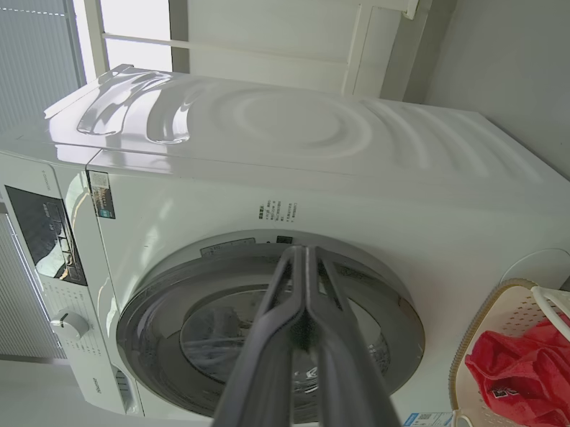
What depth does the camera see the point at <387, 236> at? Reply in plain English.
=> The point at <387, 236> is at a depth of 19.3 inches.
How far back from the lens is the point at <440, 253>? Reply in plain English.
=> From where the picture was taken, the point at <440, 253> is about 20.0 inches away.
Tell me the distance from the viewpoint to the point at <34, 145>. Reply in plain English.
=> Relative to the camera, the point at <34, 145> sits at a depth of 18.6 inches.
Please compute the straight-line distance between the point at <540, 343> and the point at <440, 253>. Reply in plain English.
=> Taking depth into account, the point at <540, 343> and the point at <440, 253> are 7.1 inches apart.
Guess how far the point at <421, 151> is from the lens. Reply in plain English.
=> The point at <421, 151> sits 23.6 inches from the camera.
Tell me if the point at <494, 425> is beyond 40 inches from the camera. Reply YES or NO.
=> NO
